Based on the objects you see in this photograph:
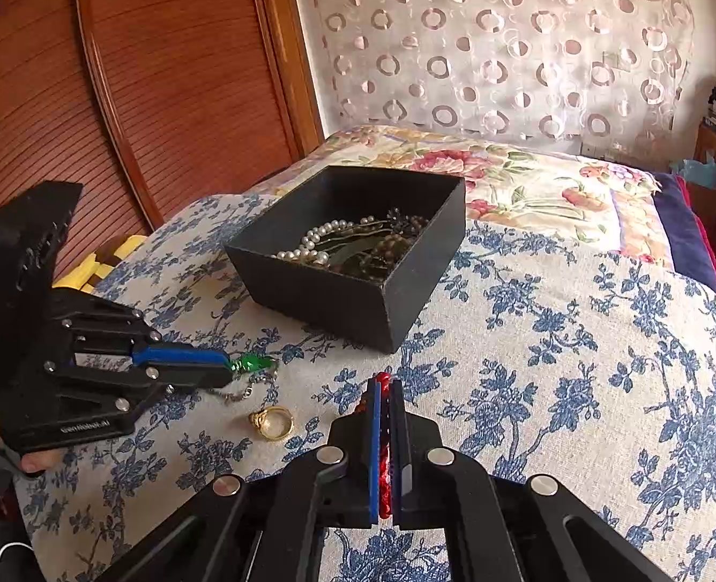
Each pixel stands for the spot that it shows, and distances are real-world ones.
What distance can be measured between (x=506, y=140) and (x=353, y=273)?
195.0cm

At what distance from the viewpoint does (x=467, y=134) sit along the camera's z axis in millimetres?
1812

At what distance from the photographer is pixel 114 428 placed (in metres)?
0.115

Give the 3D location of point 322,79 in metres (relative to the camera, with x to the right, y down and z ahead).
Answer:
(-0.277, -1.490, 1.971)

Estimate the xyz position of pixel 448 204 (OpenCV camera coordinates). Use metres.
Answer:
(0.057, -0.056, 0.201)

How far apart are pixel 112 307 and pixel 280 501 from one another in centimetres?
18.5

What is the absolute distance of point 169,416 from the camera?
0.621 feet

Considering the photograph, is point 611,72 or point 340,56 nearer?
point 611,72

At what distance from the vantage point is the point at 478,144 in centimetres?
114.0

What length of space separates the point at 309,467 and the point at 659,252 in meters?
0.935

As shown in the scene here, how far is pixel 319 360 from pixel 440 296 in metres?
0.091

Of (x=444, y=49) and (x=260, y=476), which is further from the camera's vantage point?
(x=444, y=49)

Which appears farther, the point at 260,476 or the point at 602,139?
the point at 602,139

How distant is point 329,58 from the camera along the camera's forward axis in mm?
1834

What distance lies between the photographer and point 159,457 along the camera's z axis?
6.54 inches

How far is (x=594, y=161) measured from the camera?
929 millimetres

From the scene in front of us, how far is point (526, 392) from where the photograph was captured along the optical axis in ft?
0.511

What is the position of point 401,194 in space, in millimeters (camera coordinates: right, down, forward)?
(34, -79, 258)

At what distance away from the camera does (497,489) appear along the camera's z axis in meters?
0.066

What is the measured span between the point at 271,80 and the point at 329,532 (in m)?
1.417

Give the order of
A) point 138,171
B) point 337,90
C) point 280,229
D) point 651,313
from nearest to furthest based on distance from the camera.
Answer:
point 651,313
point 280,229
point 138,171
point 337,90

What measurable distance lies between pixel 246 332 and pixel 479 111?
6.522ft

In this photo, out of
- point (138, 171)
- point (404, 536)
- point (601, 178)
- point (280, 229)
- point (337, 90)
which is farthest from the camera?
point (337, 90)
